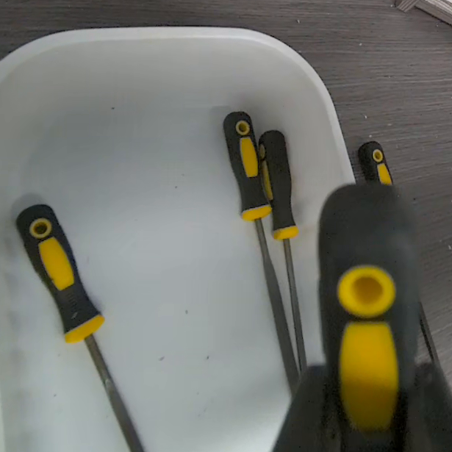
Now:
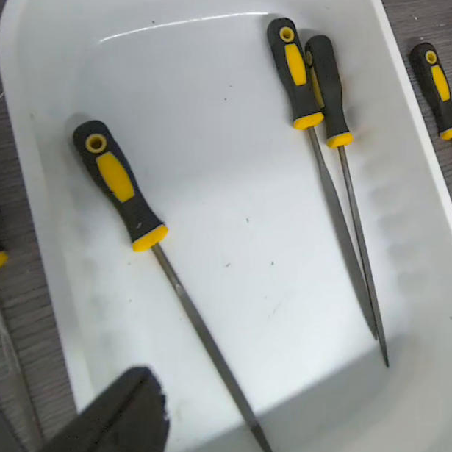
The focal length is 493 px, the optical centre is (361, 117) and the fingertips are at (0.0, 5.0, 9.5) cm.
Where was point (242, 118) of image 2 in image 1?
[192, 207]
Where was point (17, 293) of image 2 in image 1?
out of view
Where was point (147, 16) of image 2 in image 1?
[108, 103]
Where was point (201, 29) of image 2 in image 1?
[159, 116]
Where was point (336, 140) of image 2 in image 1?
[283, 232]
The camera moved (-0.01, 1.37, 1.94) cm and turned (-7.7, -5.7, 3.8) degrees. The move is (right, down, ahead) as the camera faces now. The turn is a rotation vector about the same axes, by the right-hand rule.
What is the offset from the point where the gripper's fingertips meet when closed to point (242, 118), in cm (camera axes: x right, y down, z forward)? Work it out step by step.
In image 1: (192, 207)
Lens distortion: small, but non-square pixels can throw off triangulation
Depth ≈ 27.0 cm
Right of the camera = (x - centre x) × depth / focal length = (242 - 361) × 27.0 / 493 = -6.5 cm
Down from the camera = (y - centre y) × depth / focal length = (118 - 117) × 27.0 / 493 = 0.1 cm
From the fingertips = (right, down, depth) - fingertips = (-6.5, 0.1, 27.0) - (0.0, 5.0, 9.5) = (-6.5, -4.9, 17.5) cm
Is that point where the fingertips would close? no
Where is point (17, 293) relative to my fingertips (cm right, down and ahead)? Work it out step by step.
In image 1: out of view, so can't triangulate
Depth ≈ 21.1 cm
Right of the camera ≈ -14.8 cm
Down from the camera ≈ 7.1 cm
From the fingertips = (right, down, depth) - fingertips = (-14.8, 7.1, 21.1) - (0.0, 5.0, 9.5) = (-14.8, 2.1, 11.6) cm
Is that point where the fingertips would close? no
